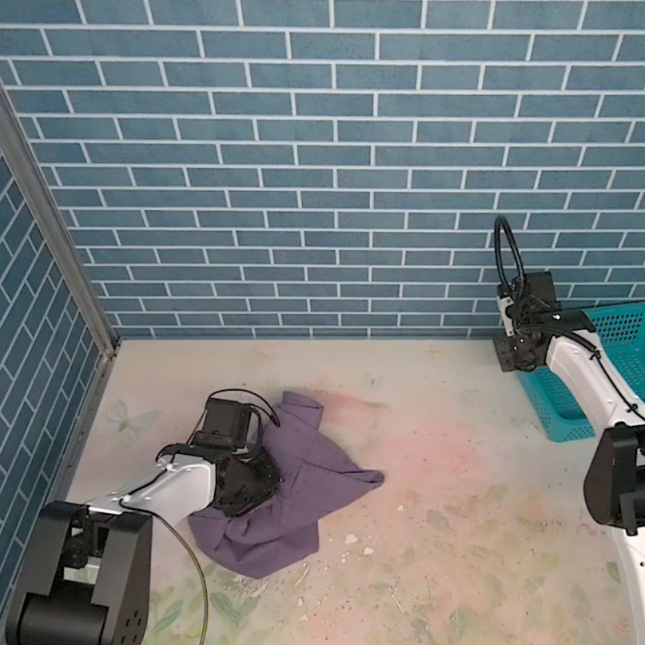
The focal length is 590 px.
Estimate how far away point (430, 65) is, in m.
0.850
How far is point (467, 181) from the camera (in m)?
0.989
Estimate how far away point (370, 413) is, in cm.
111.8
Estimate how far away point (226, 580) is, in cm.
90.6
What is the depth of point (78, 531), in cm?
51.8
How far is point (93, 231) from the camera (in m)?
1.067
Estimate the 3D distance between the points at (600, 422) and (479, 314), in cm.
57.3
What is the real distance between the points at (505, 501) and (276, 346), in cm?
56.1
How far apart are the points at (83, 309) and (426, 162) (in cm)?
72.8
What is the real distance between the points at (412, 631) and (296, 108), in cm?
80.6
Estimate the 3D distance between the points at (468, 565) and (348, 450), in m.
0.285
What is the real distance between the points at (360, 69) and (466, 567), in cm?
76.5
